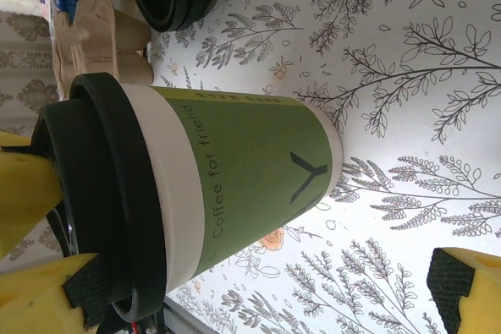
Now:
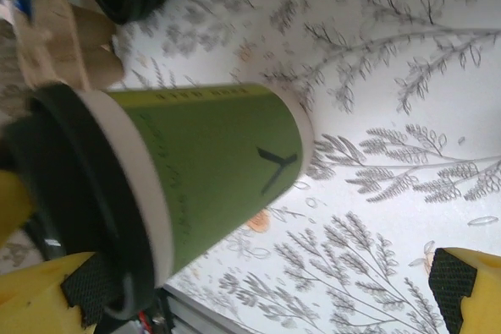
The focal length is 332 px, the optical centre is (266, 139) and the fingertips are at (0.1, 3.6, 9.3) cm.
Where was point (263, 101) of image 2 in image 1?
[299, 111]
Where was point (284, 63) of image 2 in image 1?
[320, 84]
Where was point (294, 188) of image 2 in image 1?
[315, 208]
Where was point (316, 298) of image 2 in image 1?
[325, 325]
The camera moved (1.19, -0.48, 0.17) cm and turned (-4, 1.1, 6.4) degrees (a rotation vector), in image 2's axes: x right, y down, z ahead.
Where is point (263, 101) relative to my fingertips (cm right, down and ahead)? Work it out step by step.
Same point in image 1: (299, 111)
Lens distortion: small
Corrected for the turn = (299, 111) rotated by (4, -1.1, -6.4) degrees = (288, 84)
Parallax in x = 288 - 263 = 25 px
Pixels from centre = 288 - 266 = 22 px
Depth = (focal length · move right - pixels from centre · move ahead) / parallax = (332 · 1.19 - 22 · 0.17) / 25 = (395.08 - 3.74) / 25 = 391.34 / 25 = 15.7 cm
Right of the camera = (x - centre x) · depth / focal length = (263 - 266) · 15.7 / 332 = -0.1 cm
Down from the camera = (y - centre y) · depth / focal length = (101 - 139) · 15.7 / 332 = -1.8 cm
Offset = (right, down, depth) - fingertips = (-0.1, -1.8, 15.7) - (0.1, 3.6, 9.3) = (-0.2, -5.4, 6.4) cm
Between the fingers? no
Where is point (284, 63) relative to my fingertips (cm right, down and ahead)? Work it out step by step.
Same point in image 1: (320, 84)
Lens distortion: small
Corrected for the turn = (320, 84) rotated by (4, -1.1, -6.4) degrees = (306, 55)
Parallax in x = 306 - 284 = 22 px
Pixels from centre = 306 - 266 = 40 px
Depth = (focal length · move right - pixels from centre · move ahead) / parallax = (332 · 1.19 - 40 · 0.17) / 22 = (395.08 - 6.8) / 22 = 388.28 / 22 = 17.6 cm
Right of the camera = (x - centre x) · depth / focal length = (284 - 266) · 17.6 / 332 = 1.0 cm
Down from the camera = (y - centre y) · depth / focal length = (63 - 139) · 17.6 / 332 = -4.0 cm
Offset = (right, down, depth) - fingertips = (1.0, -4.0, 17.6) - (0.1, 3.6, 9.3) = (0.9, -7.6, 8.3) cm
Between the fingers? no
